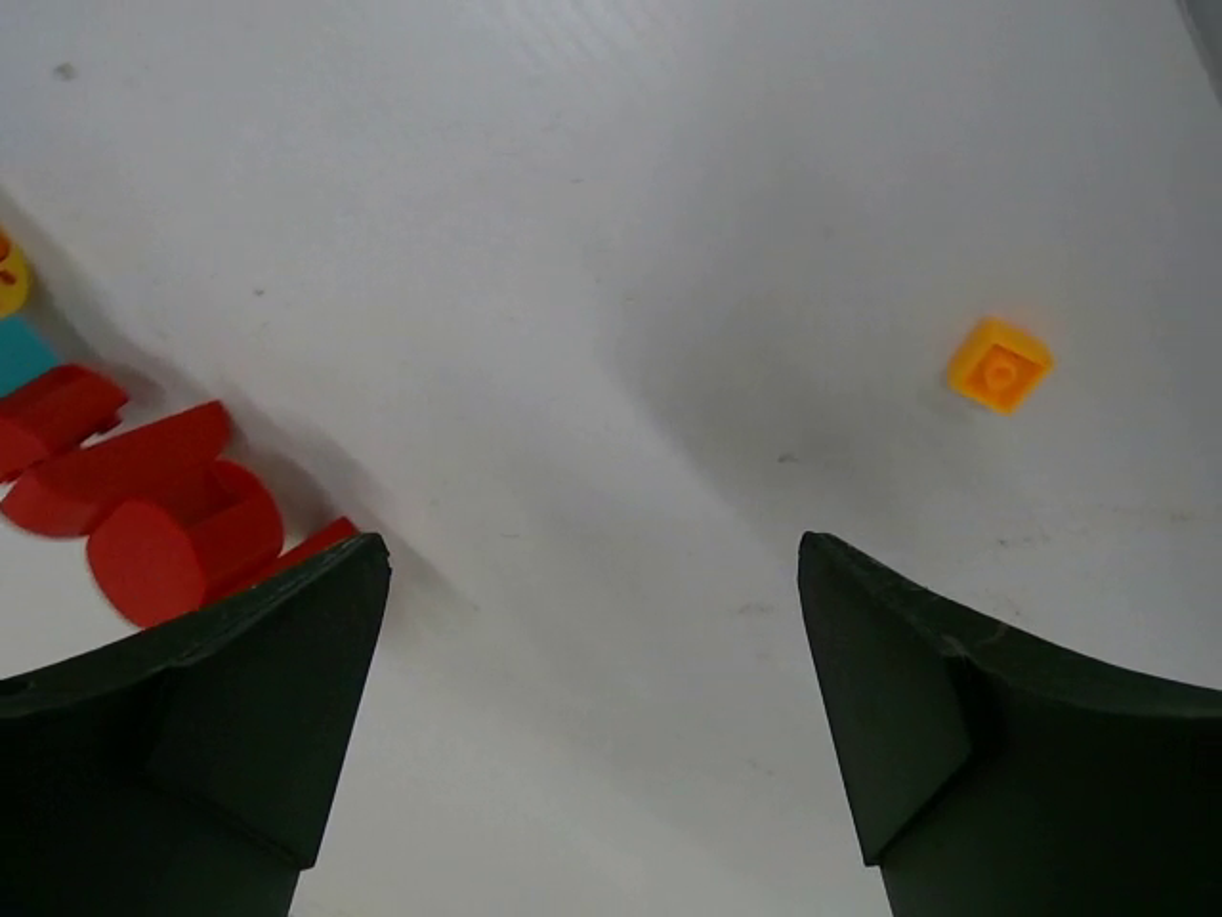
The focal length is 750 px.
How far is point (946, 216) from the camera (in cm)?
16.3
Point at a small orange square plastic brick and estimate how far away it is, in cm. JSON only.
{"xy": [999, 363], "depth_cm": 16.8}
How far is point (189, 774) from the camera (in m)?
0.08
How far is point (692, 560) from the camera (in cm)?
24.5
